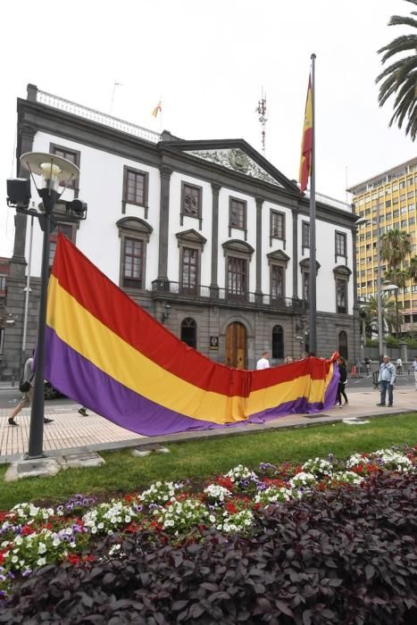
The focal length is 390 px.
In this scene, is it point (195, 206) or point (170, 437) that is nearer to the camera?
point (170, 437)

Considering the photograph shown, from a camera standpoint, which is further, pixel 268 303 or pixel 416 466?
pixel 268 303

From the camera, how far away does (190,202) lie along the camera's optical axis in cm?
2902

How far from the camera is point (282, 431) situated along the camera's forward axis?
855cm

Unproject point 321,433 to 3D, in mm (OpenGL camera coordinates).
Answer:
(2399, -2580, -8242)

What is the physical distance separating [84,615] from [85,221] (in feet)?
82.5

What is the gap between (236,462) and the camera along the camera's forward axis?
5949 mm

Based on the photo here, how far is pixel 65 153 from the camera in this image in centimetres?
2428

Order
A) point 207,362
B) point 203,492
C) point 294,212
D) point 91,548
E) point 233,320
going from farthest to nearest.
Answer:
point 294,212 → point 233,320 → point 207,362 → point 203,492 → point 91,548

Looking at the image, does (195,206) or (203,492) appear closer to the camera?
(203,492)

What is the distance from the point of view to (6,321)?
847 inches

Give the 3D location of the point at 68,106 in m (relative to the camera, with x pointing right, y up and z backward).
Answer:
(-9.07, 13.32, -25.02)

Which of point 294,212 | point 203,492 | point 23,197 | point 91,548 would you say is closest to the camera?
point 91,548

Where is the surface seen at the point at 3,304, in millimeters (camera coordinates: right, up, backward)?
(-25304, 1045, -47625)

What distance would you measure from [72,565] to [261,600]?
113 centimetres

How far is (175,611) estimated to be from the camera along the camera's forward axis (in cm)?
178

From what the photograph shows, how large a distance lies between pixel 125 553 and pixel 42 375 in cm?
406

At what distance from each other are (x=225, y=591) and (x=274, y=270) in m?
31.8

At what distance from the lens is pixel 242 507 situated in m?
3.82

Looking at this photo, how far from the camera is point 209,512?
12.1 ft

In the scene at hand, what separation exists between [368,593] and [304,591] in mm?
430

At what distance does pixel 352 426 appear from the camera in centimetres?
918

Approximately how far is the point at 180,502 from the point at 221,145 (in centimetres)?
3133
